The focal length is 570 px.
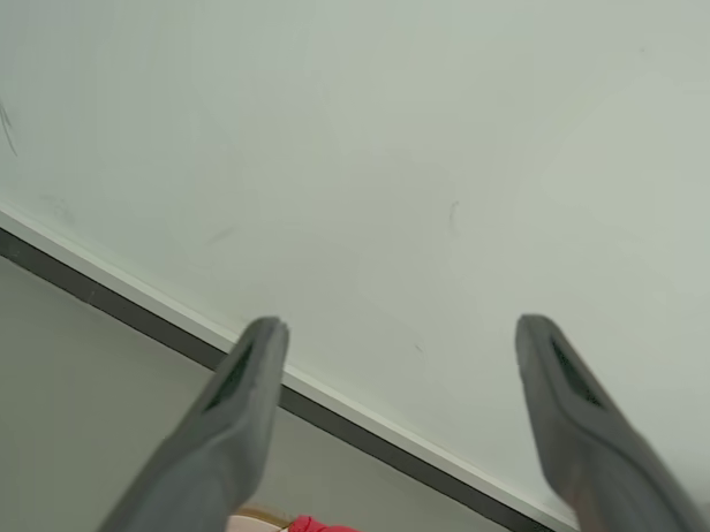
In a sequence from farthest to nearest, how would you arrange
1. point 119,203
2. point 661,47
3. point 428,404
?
1. point 428,404
2. point 119,203
3. point 661,47

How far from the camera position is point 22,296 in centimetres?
71.0

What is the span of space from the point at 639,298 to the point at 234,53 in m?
0.53

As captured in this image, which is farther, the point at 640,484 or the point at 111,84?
the point at 111,84

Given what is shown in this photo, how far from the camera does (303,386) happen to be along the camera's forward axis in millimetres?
766

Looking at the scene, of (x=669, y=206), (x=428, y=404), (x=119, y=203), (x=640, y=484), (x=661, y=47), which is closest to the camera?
(x=640, y=484)

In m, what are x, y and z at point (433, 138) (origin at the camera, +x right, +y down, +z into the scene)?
(0.084, -0.135, 0.599)

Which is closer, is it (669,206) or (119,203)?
(669,206)

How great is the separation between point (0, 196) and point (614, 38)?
0.71 meters

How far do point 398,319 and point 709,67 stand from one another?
428mm

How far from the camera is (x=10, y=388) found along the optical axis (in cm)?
61.5

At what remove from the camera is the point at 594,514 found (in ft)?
0.23

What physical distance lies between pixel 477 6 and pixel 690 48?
208mm

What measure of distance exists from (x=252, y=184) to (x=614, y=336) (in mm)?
473

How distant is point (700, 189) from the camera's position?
58.2 centimetres

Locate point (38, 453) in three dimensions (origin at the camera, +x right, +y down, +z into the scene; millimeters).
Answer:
(-321, 191, 580)

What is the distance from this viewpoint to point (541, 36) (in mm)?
538

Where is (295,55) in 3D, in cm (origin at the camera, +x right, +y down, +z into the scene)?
(-5.9, -21.2, 58.0)

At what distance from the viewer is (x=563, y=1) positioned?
52.2 centimetres

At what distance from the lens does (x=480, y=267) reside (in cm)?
66.2

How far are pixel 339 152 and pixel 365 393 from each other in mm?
339

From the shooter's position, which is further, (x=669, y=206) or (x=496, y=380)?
(x=496, y=380)

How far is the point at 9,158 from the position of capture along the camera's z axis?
26.76 inches
